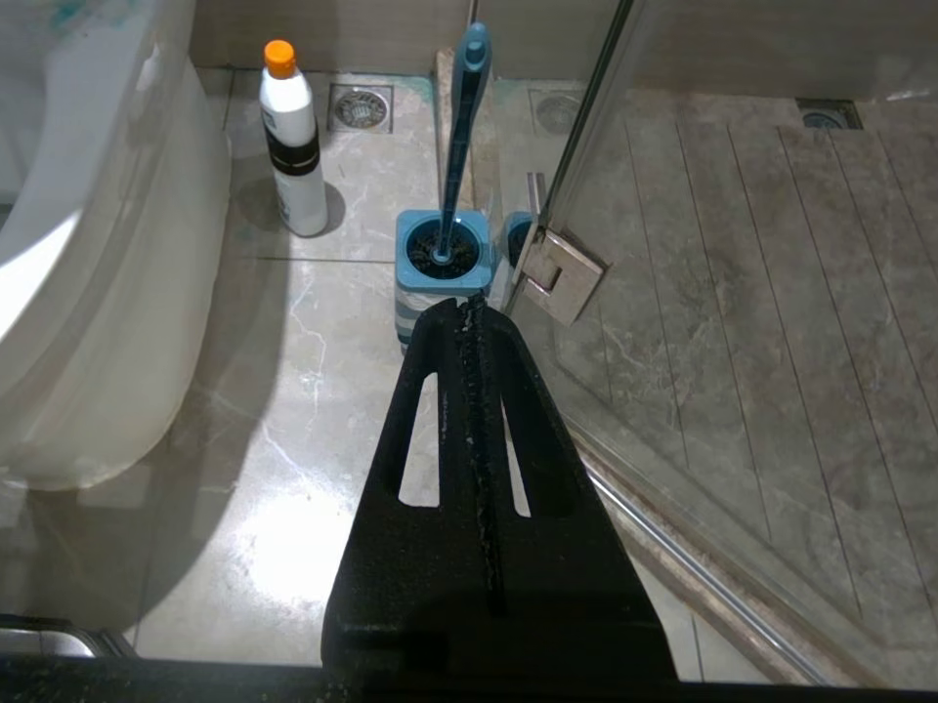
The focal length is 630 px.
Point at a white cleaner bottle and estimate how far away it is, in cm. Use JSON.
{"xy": [287, 110], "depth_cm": 65.7}
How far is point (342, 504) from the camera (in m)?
0.692
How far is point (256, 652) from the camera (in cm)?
62.2
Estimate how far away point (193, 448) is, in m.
0.711
